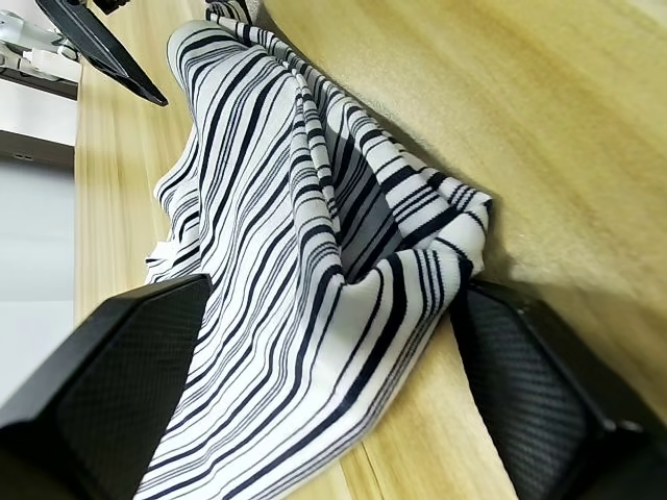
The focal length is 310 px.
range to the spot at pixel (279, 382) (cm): 12.9
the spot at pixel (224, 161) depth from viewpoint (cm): 17.0
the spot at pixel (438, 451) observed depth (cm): 9.0
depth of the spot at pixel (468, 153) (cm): 9.2
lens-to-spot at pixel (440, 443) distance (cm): 9.0
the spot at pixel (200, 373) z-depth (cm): 18.5
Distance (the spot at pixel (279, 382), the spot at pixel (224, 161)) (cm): 11.8
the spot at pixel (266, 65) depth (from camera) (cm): 15.0
